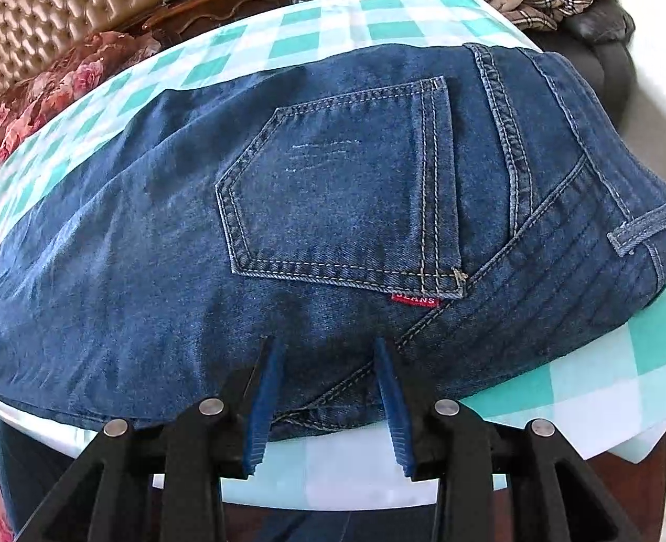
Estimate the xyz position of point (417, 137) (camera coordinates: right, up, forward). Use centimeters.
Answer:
(4.4, 7.0, 15.7)

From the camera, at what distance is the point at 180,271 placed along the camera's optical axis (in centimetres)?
17.1

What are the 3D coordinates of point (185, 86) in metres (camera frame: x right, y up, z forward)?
(-0.172, 0.215, 0.306)

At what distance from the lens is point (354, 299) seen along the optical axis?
0.135 meters

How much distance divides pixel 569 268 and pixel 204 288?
0.179 meters

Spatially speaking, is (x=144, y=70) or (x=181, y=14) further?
(x=181, y=14)

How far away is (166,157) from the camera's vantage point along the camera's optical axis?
0.655ft

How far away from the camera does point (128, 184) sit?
0.205m

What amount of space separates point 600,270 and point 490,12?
377 mm

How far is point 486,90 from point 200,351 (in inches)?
8.34

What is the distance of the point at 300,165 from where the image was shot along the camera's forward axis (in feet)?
0.567

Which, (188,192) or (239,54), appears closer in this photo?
(188,192)

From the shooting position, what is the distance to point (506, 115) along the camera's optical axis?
0.473 ft

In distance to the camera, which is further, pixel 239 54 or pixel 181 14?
pixel 181 14

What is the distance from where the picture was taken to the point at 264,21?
1.196 feet

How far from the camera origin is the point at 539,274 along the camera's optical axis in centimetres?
11.9

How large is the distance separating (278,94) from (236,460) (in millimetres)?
206

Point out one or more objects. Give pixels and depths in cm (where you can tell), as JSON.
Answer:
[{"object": "jeans", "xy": [169, 233], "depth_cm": 18.3}, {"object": "small red label", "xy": [415, 300], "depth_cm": 12.9}, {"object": "tufted headboard", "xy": [65, 7]}, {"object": "back pocket", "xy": [342, 196], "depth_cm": 15.7}]
